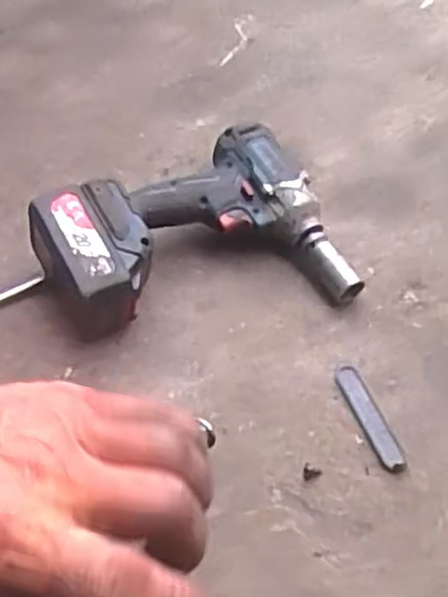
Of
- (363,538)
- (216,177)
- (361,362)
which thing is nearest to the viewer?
(363,538)

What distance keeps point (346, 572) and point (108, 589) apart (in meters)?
0.334

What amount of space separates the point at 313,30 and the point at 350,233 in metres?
0.390

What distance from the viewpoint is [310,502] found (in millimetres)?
560

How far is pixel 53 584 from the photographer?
235 millimetres

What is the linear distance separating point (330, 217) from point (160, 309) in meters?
0.197

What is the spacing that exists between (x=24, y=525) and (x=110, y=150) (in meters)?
0.633

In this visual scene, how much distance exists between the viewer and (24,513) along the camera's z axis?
0.793 feet

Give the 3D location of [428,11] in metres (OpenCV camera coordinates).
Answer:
(0.275, -0.385, 0.990)

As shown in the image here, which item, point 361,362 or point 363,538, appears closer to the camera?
point 363,538

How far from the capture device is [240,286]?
0.678 meters

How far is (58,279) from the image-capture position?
66.1cm

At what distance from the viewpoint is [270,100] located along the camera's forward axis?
2.717ft

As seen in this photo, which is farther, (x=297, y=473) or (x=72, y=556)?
(x=297, y=473)

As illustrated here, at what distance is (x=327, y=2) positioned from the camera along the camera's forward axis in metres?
1.014

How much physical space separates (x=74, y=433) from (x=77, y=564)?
0.154 feet

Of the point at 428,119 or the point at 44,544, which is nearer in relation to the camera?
the point at 44,544

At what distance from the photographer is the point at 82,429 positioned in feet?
0.879

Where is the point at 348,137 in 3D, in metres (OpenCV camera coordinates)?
(0.136, -0.176, 0.816)

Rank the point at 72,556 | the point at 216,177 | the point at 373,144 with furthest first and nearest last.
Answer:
the point at 373,144, the point at 216,177, the point at 72,556

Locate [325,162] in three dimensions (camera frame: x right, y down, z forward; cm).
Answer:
(10.8, -14.5, 79.5)

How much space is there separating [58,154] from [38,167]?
0.114 ft

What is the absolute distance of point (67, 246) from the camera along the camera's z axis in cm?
59.6
